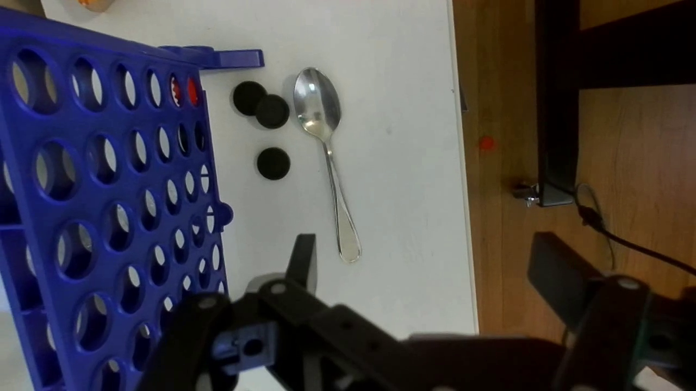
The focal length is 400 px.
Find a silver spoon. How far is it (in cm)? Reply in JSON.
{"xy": [317, 106], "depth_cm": 36.1}
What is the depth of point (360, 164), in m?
0.39
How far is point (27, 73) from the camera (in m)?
0.15
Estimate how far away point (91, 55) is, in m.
0.19
